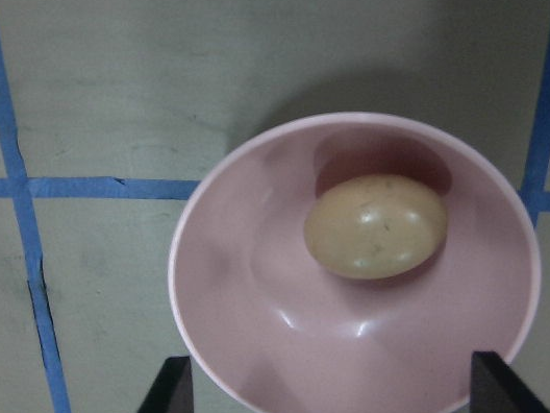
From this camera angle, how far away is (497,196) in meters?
0.164

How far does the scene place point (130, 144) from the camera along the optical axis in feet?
0.731

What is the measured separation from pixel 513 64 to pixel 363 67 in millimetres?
61

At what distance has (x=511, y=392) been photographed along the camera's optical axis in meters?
0.120

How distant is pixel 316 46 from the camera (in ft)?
0.650

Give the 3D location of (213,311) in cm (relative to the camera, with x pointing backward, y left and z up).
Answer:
(-20.8, 2.6, -4.5)

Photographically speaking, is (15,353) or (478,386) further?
(15,353)

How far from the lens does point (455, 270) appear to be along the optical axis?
8.11 inches

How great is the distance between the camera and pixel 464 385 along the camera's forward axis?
0.630 feet

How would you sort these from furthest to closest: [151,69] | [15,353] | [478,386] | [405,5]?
1. [15,353]
2. [151,69]
3. [405,5]
4. [478,386]

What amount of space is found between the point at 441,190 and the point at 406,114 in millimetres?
36

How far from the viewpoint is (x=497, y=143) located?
20.5cm

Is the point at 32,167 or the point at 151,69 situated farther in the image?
the point at 32,167

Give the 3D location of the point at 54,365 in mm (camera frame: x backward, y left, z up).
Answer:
(-277, 123, -89)

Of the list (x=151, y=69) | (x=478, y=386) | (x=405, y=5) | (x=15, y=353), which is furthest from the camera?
(x=15, y=353)

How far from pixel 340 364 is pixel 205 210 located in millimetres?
99

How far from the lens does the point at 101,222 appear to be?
24.0 centimetres

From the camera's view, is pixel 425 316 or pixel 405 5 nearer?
pixel 405 5

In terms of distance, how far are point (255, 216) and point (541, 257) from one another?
0.135 meters

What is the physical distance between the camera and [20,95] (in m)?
0.220

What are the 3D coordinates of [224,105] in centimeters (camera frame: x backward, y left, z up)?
(-21.1, 2.2, 4.4)

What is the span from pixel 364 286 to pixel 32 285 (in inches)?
6.75
